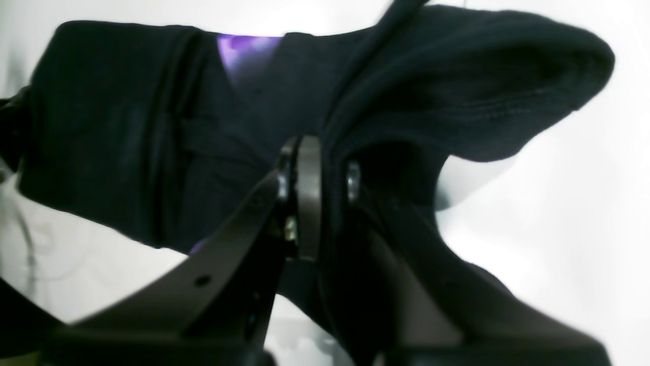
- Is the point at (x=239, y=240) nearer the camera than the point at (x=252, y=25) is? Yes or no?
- Yes.
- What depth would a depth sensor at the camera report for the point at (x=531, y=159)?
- 18.8 cm.
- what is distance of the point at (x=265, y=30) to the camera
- 25.1 cm.
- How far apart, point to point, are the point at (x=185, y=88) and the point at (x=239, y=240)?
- 22.5 cm.
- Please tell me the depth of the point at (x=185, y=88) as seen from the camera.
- 24.4 cm.
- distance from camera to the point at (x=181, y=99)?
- 24.6 cm.
